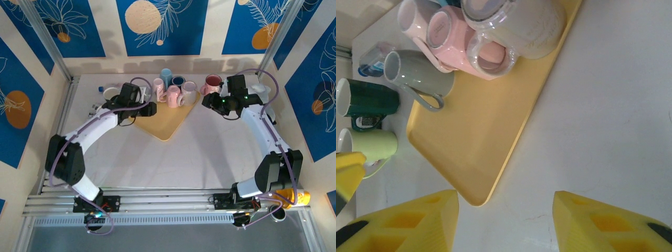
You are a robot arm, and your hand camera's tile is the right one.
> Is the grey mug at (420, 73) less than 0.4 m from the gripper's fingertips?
Yes
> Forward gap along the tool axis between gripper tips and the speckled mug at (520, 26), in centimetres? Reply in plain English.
For the fingertips to be even with the speckled mug at (520, 26), the arm must advance 17 cm.
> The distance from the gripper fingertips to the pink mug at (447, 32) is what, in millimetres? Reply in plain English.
The gap between the jaw tips and the pink mug at (447, 32) is about 223 mm.
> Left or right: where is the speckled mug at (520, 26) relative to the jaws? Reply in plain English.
In this image, the speckled mug at (520, 26) sits on the gripper's right.
